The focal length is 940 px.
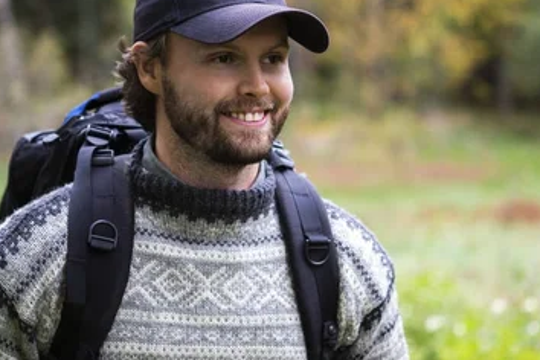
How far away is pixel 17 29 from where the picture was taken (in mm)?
24953

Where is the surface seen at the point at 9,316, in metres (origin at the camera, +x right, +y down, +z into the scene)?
(-0.54, 0.28, 1.98)

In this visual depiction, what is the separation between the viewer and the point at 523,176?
20376 millimetres

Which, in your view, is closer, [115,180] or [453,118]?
[115,180]

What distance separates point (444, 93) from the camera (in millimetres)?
30244

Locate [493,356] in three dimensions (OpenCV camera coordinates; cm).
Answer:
(109, 86, 455)

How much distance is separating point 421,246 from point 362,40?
45.7 feet

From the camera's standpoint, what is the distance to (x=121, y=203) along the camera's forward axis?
2.08m

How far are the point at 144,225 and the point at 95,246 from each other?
0.14 metres

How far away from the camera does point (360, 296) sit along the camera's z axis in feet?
7.21

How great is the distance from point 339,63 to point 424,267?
17.6 m

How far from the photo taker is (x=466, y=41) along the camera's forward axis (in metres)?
27.8

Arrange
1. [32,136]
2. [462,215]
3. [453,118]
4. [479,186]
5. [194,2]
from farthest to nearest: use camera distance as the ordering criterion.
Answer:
[453,118], [479,186], [462,215], [32,136], [194,2]

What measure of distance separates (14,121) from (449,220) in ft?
27.4

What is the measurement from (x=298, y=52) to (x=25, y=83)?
10278mm

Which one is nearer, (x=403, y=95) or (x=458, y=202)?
(x=458, y=202)

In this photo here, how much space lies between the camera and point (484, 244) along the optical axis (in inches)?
453

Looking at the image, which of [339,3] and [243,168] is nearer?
[243,168]

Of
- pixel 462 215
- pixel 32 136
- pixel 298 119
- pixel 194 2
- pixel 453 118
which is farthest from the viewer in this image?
pixel 453 118

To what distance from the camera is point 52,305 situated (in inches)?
78.6

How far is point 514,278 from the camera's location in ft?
28.7

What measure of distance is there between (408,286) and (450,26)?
21.3m

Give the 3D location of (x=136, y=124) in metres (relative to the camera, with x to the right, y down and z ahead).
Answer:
(-0.34, -0.14, 2.45)
